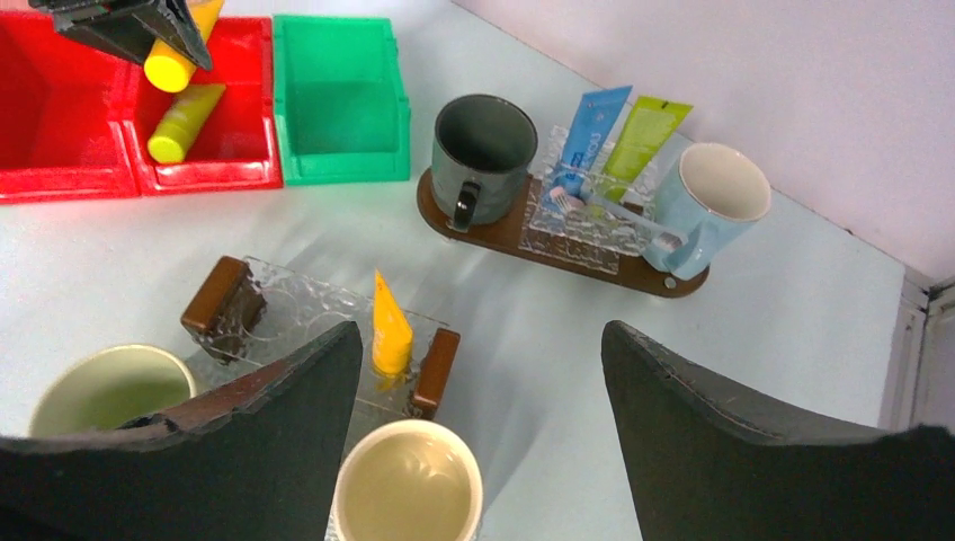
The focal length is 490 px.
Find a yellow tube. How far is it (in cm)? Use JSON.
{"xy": [187, 115], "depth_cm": 45.1}
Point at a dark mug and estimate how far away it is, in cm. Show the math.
Location: (485, 134)
Edges: (478, 224), (489, 96)
Size in pixels = √((489 − 478)² + (224 − 96)²) = 128 px
Physical size ≈ 11.4 cm
Depth = focal length × physical size / size in pixels = 490 × 11.4 / 128 = 43.6 cm
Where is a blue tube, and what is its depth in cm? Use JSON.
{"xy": [601, 104], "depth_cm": 37.1}
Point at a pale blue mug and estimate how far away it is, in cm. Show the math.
Location: (714, 194)
Edges: (647, 259), (747, 159)
Size in pixels = √((747 − 647)² + (259 − 159)²) = 141 px
Physical size ≈ 12.1 cm
Depth = focal length × physical size / size in pixels = 490 × 12.1 / 141 = 42.0 cm
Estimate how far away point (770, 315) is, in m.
0.493
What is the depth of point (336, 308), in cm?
42.8
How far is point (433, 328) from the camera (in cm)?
43.3
